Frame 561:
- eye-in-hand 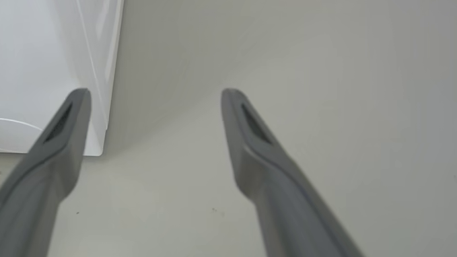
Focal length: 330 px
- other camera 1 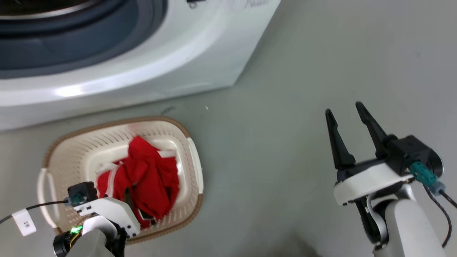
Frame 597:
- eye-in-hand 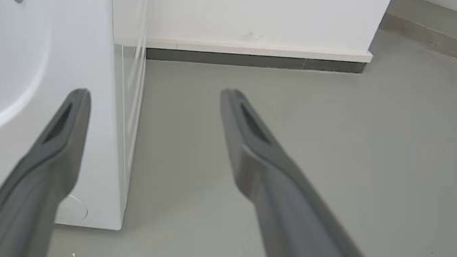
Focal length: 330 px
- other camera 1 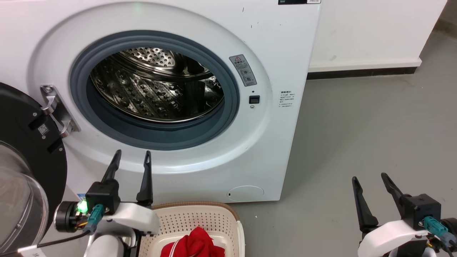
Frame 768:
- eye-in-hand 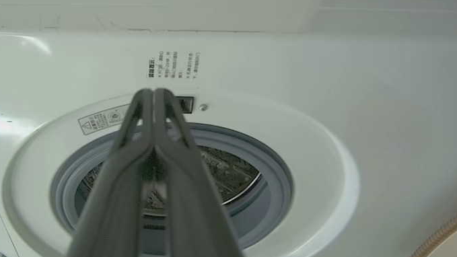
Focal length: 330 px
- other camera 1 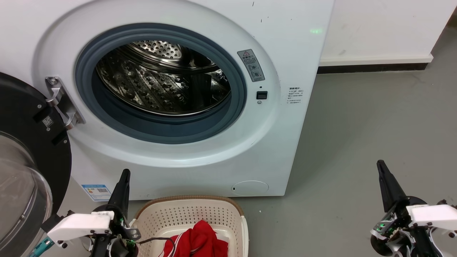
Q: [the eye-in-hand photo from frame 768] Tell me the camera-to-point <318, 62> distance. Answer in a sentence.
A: From the lens, point <318, 62> is about 332 mm away.
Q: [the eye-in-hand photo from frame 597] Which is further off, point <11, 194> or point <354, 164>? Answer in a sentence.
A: Of point <11, 194> and point <354, 164>, the more distant from the viewpoint is point <354, 164>.
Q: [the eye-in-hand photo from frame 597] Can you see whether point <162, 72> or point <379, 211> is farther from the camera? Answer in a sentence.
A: Looking at point <162, 72> and point <379, 211>, the one further back is point <162, 72>.
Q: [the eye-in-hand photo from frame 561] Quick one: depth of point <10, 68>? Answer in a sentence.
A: Measured from the camera, point <10, 68> is 272 mm away.
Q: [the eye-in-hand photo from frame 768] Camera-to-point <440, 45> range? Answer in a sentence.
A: The z-distance from the camera to point <440, 45> is 348 mm.
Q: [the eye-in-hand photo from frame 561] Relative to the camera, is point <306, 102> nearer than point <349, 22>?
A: yes
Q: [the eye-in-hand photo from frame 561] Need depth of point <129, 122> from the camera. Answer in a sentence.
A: The z-distance from the camera to point <129, 122> is 534 mm.
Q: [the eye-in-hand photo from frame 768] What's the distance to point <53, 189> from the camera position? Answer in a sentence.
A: Seen from the camera, point <53, 189> lies at a depth of 429 mm.
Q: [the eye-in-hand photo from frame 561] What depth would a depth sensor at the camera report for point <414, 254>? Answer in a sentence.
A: Point <414, 254> has a depth from the camera of 519 mm.
